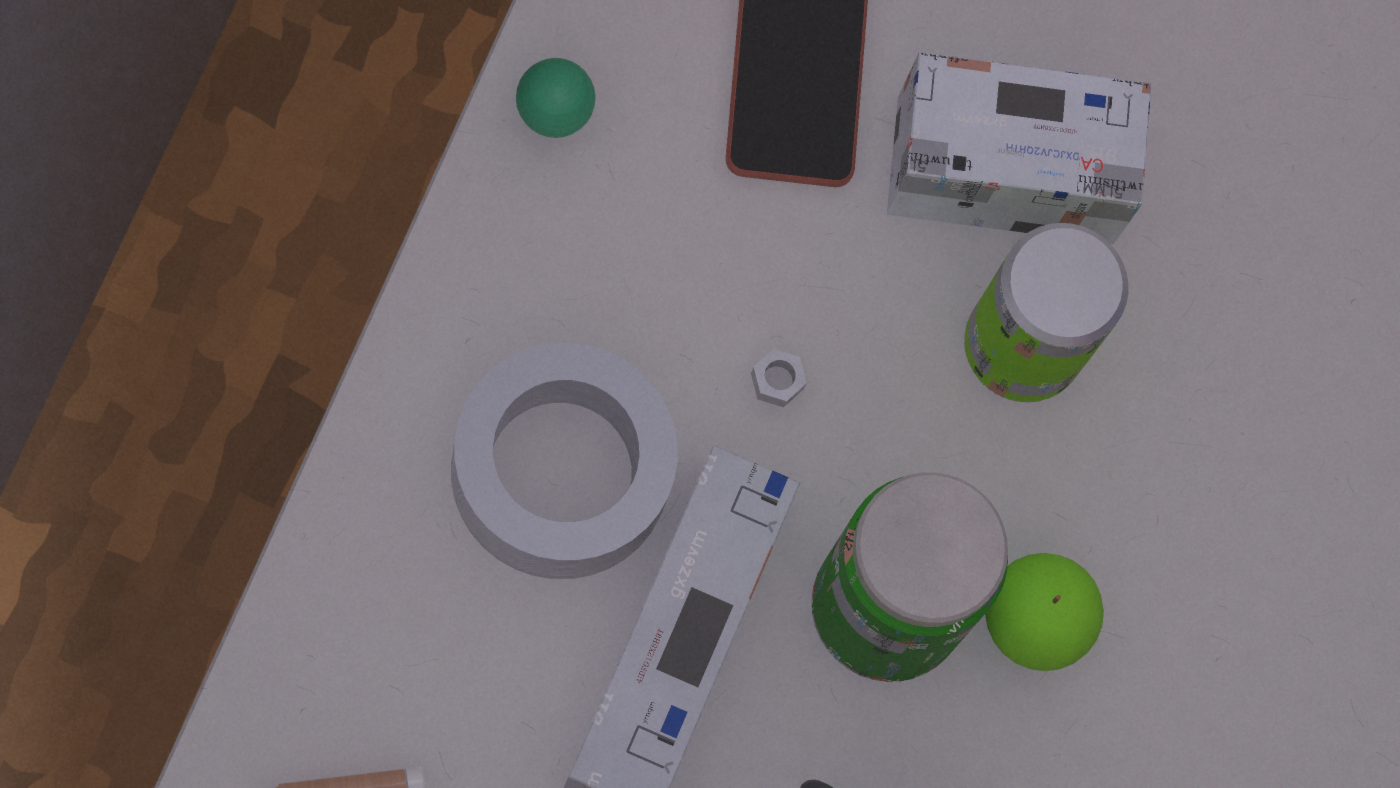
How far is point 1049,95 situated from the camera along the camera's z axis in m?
2.036

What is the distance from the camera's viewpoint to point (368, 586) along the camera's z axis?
200.9 centimetres

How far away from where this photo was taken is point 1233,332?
2.093 meters

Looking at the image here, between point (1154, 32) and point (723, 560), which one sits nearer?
point (723, 560)

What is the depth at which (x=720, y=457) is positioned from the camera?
200.0cm

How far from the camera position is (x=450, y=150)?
6.804ft

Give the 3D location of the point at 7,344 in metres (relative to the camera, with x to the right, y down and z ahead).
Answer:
(-0.465, -0.033, 2.583)

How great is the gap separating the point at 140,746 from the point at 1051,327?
1038 mm

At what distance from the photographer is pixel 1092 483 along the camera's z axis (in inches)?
81.23

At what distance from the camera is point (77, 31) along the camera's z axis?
237.9 cm

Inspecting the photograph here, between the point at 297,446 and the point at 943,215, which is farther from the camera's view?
the point at 297,446

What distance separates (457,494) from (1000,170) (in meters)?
0.332

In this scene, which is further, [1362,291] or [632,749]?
[1362,291]

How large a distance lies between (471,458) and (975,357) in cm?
27.9

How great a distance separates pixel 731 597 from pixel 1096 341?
22.9cm

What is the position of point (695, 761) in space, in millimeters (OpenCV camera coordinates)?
(-2, 192, 2004)

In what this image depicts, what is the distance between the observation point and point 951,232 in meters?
2.091
